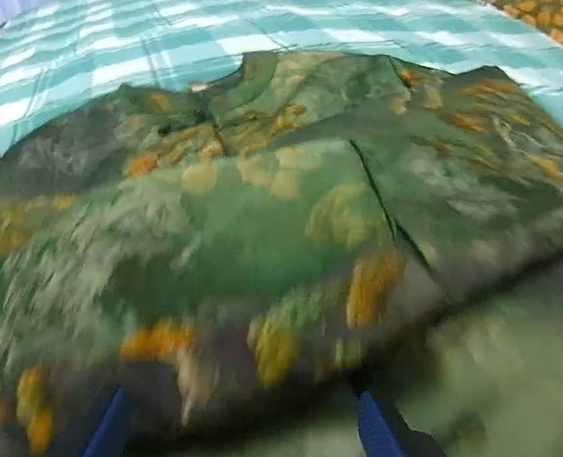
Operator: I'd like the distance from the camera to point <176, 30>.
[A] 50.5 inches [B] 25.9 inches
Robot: B
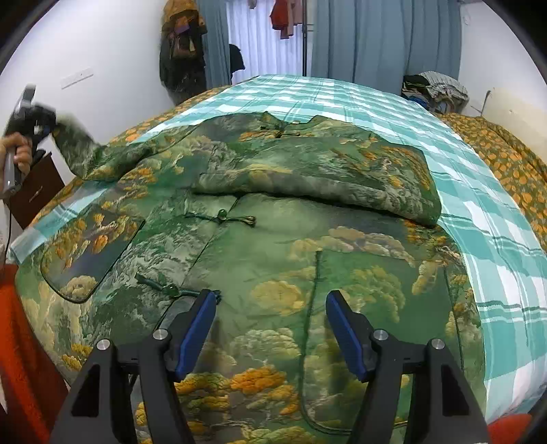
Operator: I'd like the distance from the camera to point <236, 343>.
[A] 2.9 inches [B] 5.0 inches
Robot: B
